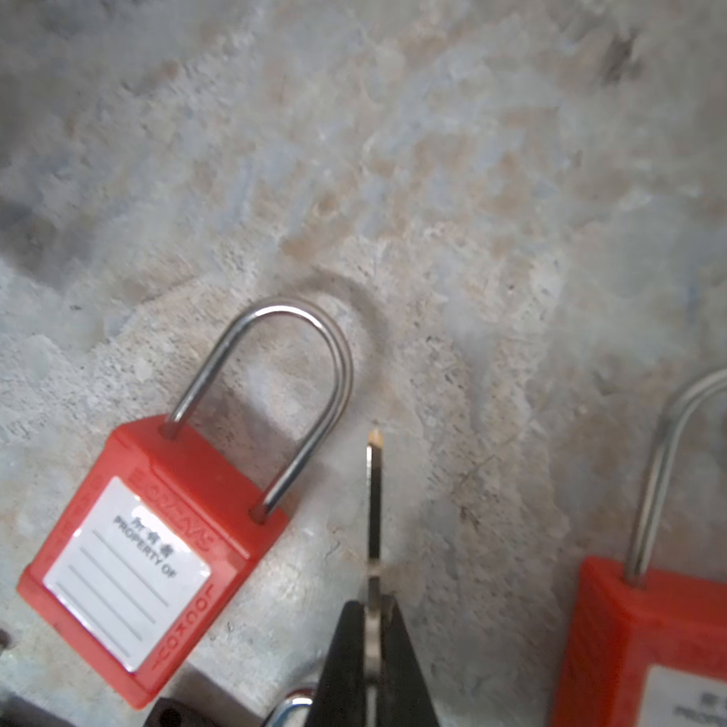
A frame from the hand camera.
Measured from the gripper fingertips, where does the red padlock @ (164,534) sit? Use millimeters and the camera axes x right, y down, z forward, and give x, y, z.
Answer:
[-39, -23, -11]
